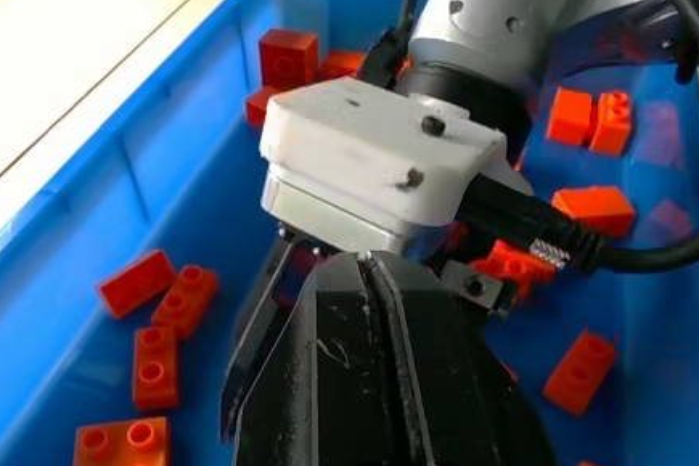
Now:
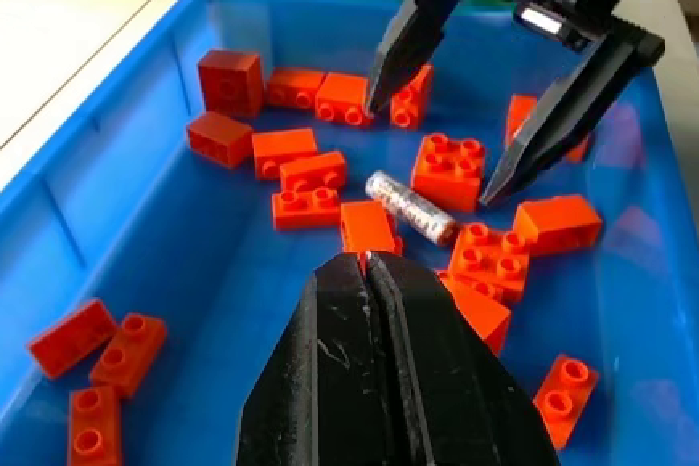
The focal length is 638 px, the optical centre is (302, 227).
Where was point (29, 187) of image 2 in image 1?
[108, 143]
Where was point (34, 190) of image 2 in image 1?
[111, 146]
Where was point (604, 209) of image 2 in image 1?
[639, 202]
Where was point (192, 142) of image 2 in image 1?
[249, 114]
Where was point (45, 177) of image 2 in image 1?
[122, 135]
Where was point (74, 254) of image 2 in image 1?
[140, 208]
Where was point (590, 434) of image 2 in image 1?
[607, 400]
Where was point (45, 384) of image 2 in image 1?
[112, 322]
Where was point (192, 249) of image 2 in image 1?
[246, 212]
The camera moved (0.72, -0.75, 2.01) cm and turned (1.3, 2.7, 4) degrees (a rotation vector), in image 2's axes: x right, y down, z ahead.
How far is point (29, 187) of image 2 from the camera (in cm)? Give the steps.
Match in image 1: (108, 143)
Lens distortion: small
Without the rotation = (108, 143) rotated by (-1.3, -2.7, -4) degrees = (70, 171)
Parallax in x = 70 − 29 = 41 px
Pixels from centre = 70 − 302 = -232 px
Depth = (focal length × move right − pixels from centre × move ahead) / parallax = (638 × 0.72 − (-232) × 2.01) / 41 = (459.36 − (-466.32)) / 41 = 925.68 / 41 = 22.6 cm
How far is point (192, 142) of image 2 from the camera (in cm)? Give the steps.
Match in image 1: (249, 114)
Lens distortion: small
Without the rotation = (249, 114) rotated by (-1.3, -2.7, -4) degrees = (212, 133)
Parallax in x = 212 − 192 = 20 px
Pixels from centre = 212 − 302 = -90 px
Depth = (focal length × move right − pixels from centre × move ahead) / parallax = (638 × 0.72 − (-90) × 2.01) / 20 = (459.36 − (-180.9)) / 20 = 640.26 / 20 = 32.0 cm
